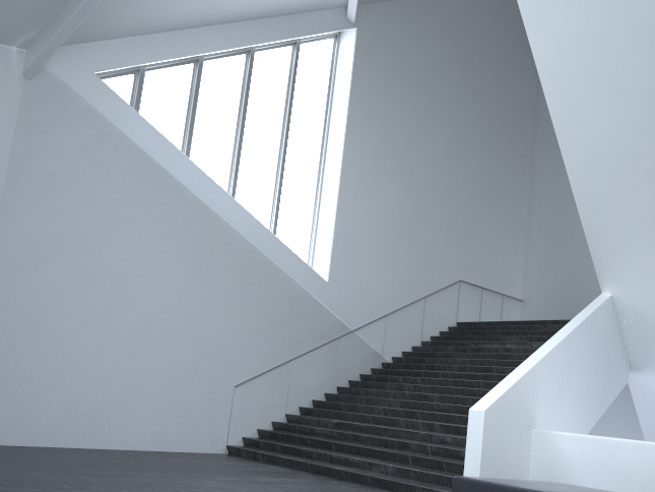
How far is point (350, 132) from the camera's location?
2021 centimetres

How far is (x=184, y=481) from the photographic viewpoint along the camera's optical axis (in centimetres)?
1128

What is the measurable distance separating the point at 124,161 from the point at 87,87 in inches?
53.2

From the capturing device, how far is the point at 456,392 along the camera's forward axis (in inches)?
666

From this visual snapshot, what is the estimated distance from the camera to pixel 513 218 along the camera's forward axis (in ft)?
84.2

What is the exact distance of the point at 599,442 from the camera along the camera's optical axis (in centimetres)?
1207

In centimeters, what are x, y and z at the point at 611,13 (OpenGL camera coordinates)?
(381, 311, -1188)

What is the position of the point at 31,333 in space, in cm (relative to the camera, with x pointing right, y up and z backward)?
(-457, -136, -1421)

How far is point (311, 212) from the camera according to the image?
65.8 feet

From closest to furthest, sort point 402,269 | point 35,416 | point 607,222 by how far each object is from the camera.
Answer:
point 35,416, point 607,222, point 402,269

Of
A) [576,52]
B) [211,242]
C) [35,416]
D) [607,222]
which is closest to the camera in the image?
[576,52]

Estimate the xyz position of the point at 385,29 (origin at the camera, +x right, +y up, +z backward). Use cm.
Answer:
(138, 511, -2129)

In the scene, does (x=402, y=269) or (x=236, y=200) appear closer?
(x=236, y=200)

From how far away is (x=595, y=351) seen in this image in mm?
15859

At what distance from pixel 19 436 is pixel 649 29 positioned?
427 inches

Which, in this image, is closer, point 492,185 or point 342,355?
point 342,355

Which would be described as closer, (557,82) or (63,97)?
(557,82)

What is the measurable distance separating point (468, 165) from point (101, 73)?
36.6 feet

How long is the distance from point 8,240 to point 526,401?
26.7ft

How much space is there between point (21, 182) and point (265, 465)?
6077 millimetres

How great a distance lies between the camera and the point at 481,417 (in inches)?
458

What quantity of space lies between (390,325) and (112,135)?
853 cm

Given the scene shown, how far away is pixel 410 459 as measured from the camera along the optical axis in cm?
1372
